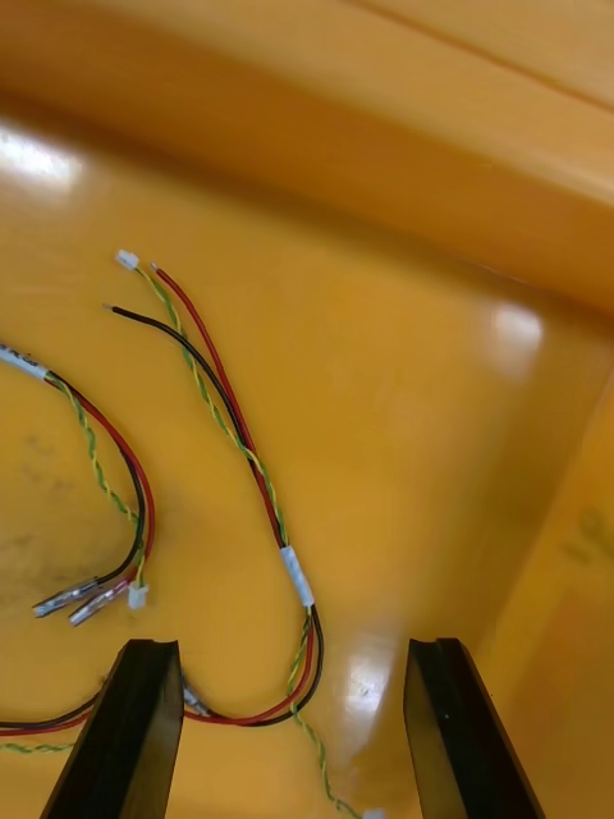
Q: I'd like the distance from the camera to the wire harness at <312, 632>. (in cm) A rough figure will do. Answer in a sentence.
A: From the viewpoint of this photo, the wire harness at <312, 632> is 18cm away.
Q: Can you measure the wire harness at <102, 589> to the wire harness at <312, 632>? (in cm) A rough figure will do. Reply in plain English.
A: Straight-line distance, the wire harness at <102, 589> to the wire harness at <312, 632>: 7cm.
